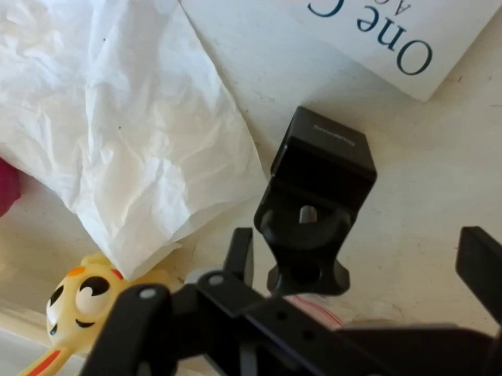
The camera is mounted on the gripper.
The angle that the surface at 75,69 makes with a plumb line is 83 deg.
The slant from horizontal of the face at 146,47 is 35 deg.
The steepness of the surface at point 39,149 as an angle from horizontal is 16 deg.
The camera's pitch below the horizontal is 62 deg.
